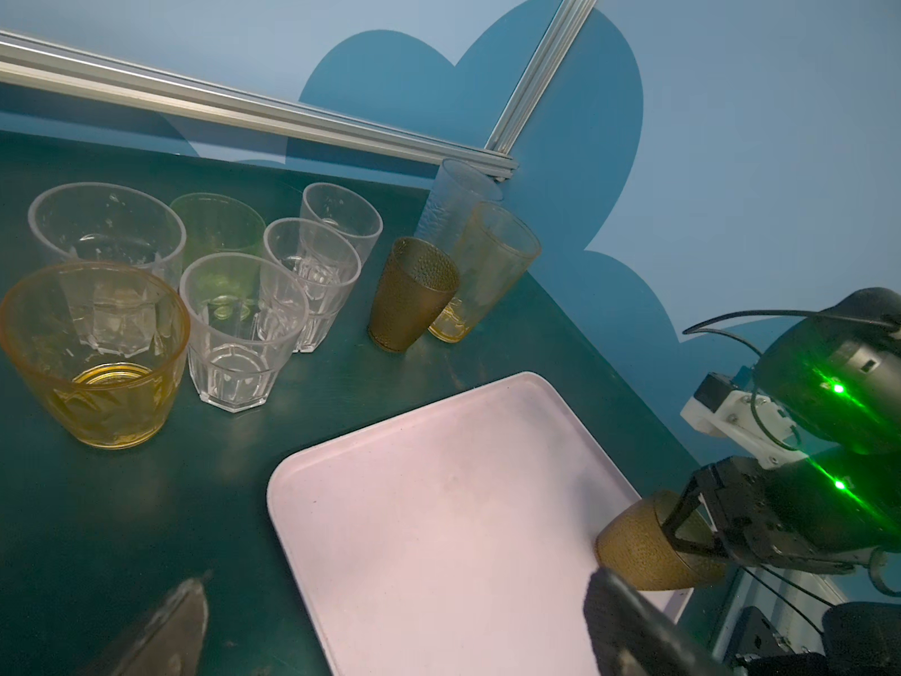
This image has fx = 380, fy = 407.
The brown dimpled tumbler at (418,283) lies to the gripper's right.
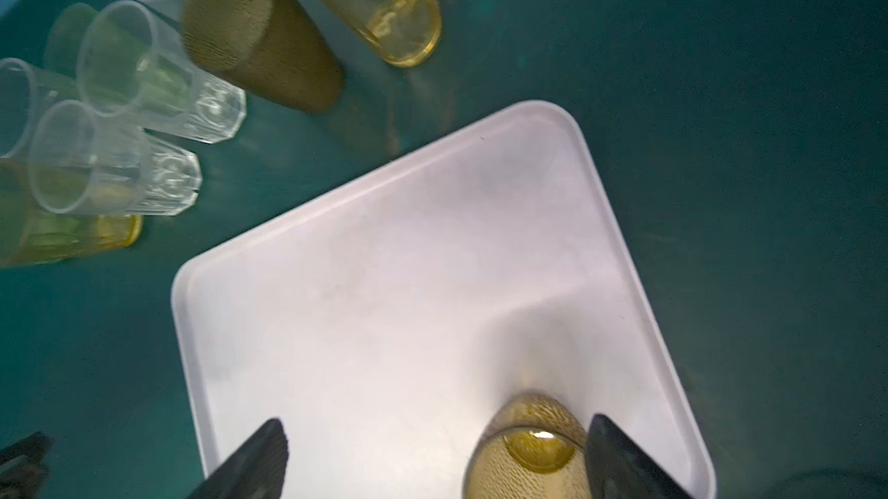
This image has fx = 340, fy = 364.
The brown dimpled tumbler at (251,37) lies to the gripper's left.
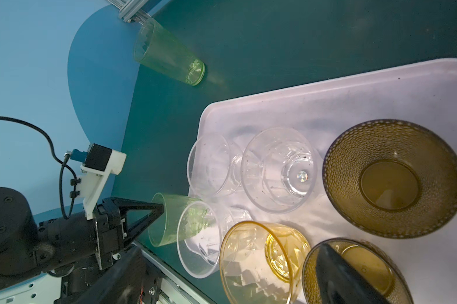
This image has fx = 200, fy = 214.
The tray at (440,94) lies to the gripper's right.
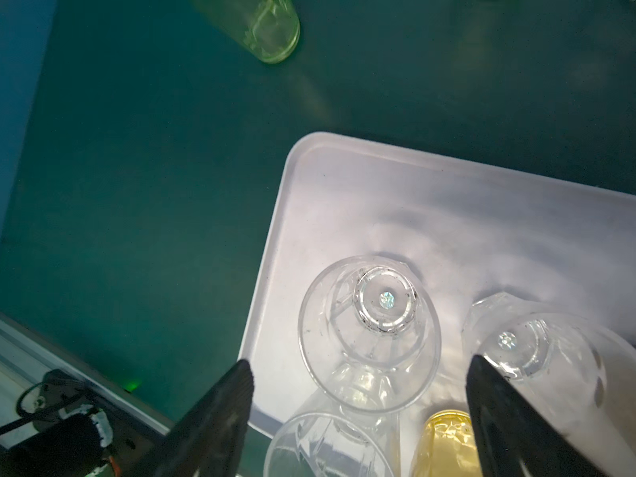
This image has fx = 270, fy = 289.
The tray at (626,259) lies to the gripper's right.
